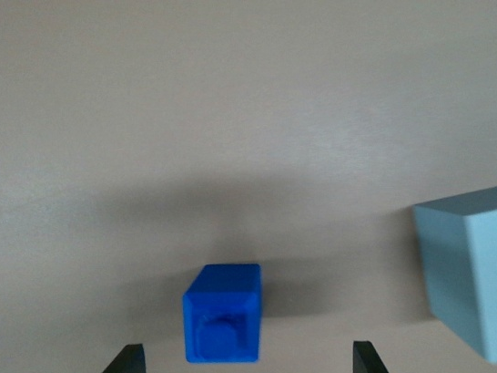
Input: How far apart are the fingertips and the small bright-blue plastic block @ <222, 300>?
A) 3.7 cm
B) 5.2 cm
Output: B)
